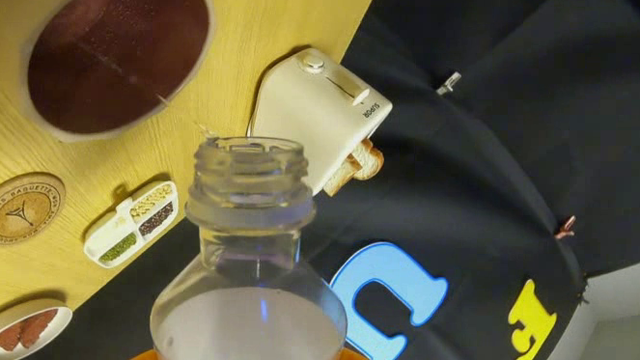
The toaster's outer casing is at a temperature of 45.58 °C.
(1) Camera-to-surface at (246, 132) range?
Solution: 52.5 cm.
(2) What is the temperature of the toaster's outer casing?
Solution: The toaster's outer casing is at 45.58 °C.
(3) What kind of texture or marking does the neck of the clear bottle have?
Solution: Raised screw-thread ridges
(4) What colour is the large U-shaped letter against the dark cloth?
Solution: The U-shaped letter is blue with a paler edge.
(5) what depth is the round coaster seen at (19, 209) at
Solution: 17.6 cm.
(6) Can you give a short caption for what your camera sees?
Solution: Open clear bottle near a tabletop with a toaster
